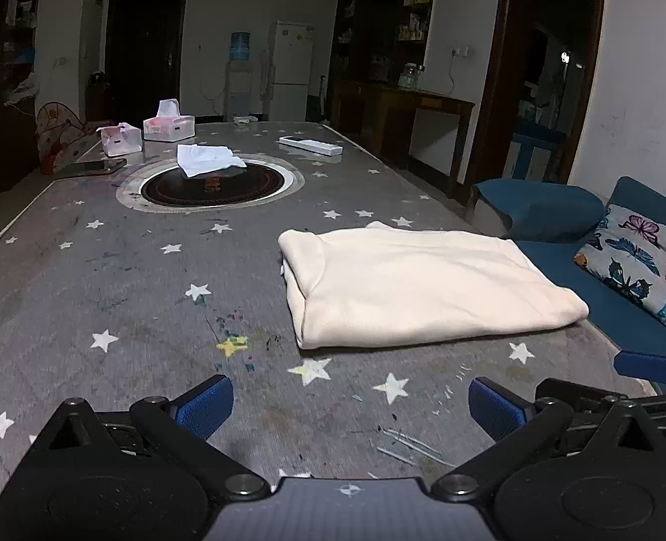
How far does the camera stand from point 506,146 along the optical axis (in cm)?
240.9

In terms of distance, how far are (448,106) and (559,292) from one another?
2.351 m

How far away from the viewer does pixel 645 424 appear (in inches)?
2.42

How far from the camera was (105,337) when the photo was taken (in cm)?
24.1

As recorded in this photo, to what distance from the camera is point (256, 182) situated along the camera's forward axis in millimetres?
580

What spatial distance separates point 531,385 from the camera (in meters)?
0.238

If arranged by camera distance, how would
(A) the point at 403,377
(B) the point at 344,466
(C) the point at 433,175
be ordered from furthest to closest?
(C) the point at 433,175, (A) the point at 403,377, (B) the point at 344,466

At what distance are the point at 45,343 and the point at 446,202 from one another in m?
2.672

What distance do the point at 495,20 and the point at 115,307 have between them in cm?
272.6

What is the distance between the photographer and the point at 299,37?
3870mm

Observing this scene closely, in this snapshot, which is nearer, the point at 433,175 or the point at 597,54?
the point at 597,54

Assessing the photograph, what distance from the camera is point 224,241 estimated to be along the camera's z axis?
1.259ft

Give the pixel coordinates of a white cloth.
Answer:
(206, 159)

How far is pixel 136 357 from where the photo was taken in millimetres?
229

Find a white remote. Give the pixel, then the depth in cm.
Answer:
(310,145), 76.4 cm

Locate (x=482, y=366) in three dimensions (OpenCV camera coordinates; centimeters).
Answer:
(11.3, 7.2, 25.5)

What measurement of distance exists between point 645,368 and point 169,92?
508.3 cm

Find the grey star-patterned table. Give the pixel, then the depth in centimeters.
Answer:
[102,288], 29.2 centimeters

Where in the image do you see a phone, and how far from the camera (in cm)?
(92, 168), 59.5 cm

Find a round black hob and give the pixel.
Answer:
(213, 184)

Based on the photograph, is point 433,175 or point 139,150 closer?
point 139,150

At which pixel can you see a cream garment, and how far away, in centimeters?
(423, 283), 30.5 centimeters

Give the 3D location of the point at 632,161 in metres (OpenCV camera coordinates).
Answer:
(1.431, -0.554, 1.278)
